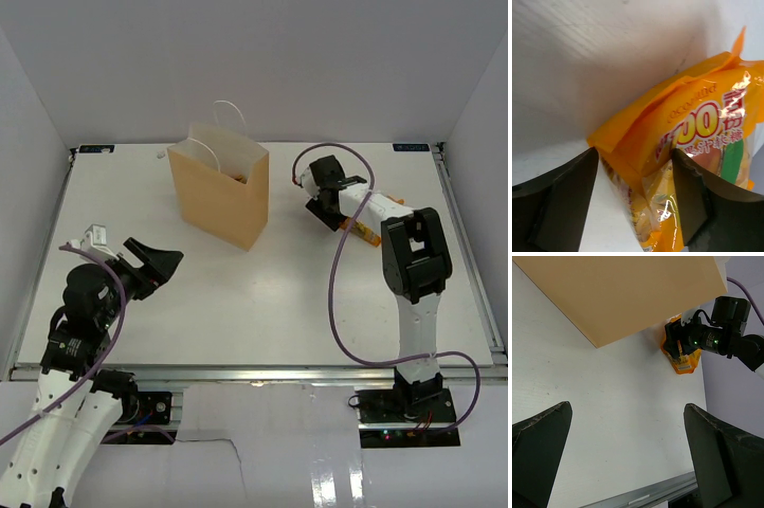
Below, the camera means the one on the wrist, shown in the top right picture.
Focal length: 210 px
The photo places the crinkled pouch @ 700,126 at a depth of 13.5 centimeters.
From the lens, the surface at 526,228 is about 6.1 centimeters away.
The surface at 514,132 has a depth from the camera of 12.8 centimeters.
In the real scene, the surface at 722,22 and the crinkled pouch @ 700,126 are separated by 9.9 centimeters, point to point.
